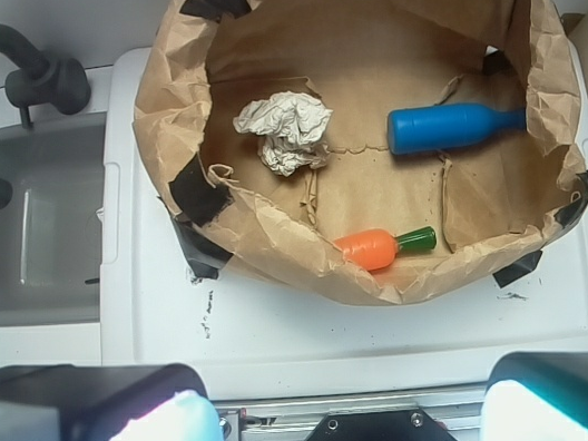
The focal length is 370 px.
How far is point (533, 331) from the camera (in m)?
0.280
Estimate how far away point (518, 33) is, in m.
0.225
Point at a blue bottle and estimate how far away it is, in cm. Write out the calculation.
Location: (446, 125)
Edge pixels: (454, 103), (459, 146)
Apparent span = √((459 - 454)² + (146 - 103)²) = 43 px
Real span ≈ 3.2 cm
Depth = focal length · real span / apparent span = 370 · 3.2 / 43 = 27.5 cm
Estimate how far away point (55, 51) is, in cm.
28.9
